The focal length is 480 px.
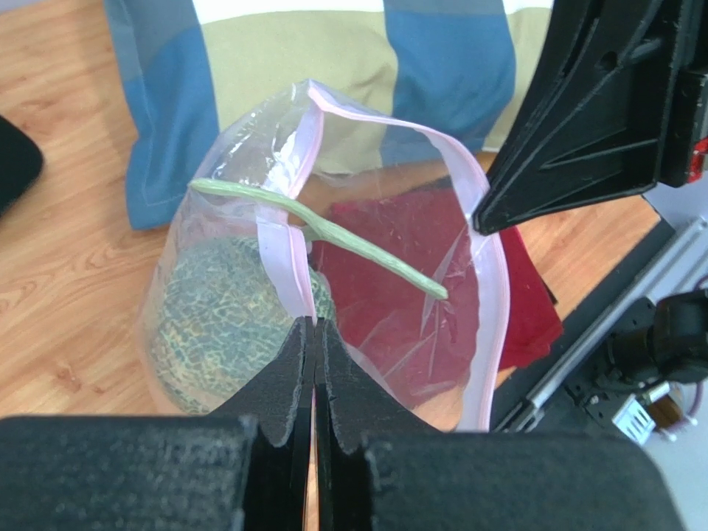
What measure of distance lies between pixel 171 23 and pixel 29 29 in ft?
0.753

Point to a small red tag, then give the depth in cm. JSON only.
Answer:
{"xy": [699, 161], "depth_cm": 21.3}

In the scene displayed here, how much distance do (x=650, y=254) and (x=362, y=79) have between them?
1.701 feet

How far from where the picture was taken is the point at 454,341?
0.763 ft

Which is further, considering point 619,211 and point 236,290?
point 619,211

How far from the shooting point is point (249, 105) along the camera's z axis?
45.7cm

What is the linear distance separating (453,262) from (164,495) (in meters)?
0.212

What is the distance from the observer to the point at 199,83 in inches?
17.23

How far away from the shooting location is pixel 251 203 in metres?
0.184

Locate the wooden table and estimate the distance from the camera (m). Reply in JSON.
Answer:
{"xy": [27, 287], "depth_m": 0.443}

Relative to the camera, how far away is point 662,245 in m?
0.754

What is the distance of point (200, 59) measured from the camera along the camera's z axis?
1.440ft

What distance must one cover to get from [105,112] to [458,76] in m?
0.406

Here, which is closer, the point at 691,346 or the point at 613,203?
the point at 691,346

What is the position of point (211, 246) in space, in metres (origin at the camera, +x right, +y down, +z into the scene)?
(-0.060, -0.008, 0.196)

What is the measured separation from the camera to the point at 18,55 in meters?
0.521

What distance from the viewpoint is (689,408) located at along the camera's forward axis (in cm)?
64.5

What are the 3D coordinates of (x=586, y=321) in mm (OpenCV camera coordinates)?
(305, 75, 652)

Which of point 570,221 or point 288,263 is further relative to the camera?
point 570,221
